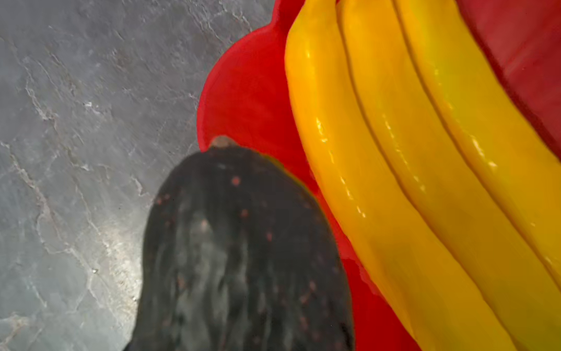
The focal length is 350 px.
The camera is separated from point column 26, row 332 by 22.6 centimeters.
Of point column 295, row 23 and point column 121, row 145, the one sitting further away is point column 121, row 145.
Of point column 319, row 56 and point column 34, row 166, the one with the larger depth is point column 34, row 166.
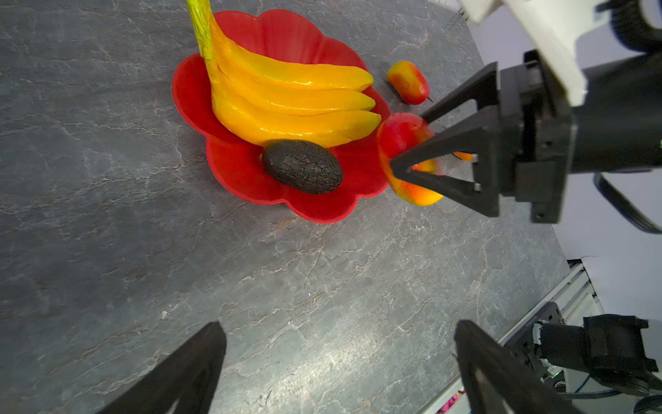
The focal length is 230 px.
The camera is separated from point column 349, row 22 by 42.9 centimeters.
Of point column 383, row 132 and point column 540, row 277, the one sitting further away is point column 540, row 277.
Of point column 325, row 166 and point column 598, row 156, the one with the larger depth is point column 325, row 166.
